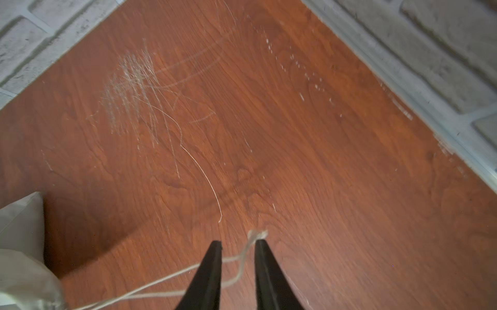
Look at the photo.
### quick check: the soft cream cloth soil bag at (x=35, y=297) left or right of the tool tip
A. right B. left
B

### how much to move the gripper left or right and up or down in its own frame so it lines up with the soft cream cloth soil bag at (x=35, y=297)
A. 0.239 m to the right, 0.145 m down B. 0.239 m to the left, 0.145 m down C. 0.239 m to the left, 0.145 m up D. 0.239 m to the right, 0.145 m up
B

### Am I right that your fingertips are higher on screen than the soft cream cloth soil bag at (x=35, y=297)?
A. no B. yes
B

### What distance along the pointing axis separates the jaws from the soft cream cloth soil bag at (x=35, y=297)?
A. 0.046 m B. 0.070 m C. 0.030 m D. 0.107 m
A

